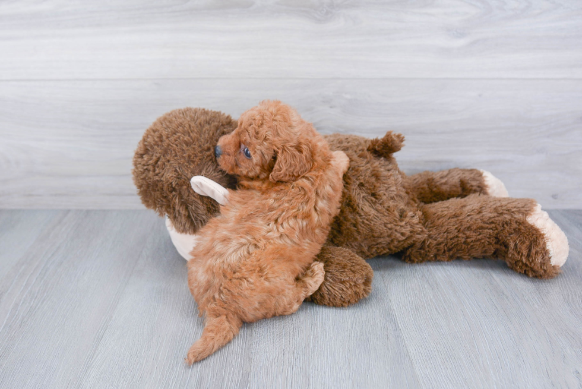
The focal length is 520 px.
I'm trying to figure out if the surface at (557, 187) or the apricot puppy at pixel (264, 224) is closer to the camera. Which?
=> Comparing how far the surface at (557, 187) and the apricot puppy at pixel (264, 224) are from the camera, the nearer is the apricot puppy at pixel (264, 224).
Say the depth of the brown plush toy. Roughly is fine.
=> The brown plush toy lies at roughly 631 millimetres from the camera.
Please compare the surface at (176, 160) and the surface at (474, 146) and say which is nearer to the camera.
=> Checking the surface at (176, 160) against the surface at (474, 146), the one with less depth is the surface at (176, 160).
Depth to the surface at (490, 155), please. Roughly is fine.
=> The distance between the lens and the surface at (490, 155) is 775 millimetres.
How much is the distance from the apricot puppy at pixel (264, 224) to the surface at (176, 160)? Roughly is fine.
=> Straight-line distance, the apricot puppy at pixel (264, 224) to the surface at (176, 160): 131 millimetres.
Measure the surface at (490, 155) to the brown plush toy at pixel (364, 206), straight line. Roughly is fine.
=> The surface at (490, 155) and the brown plush toy at pixel (364, 206) are 262 millimetres apart.
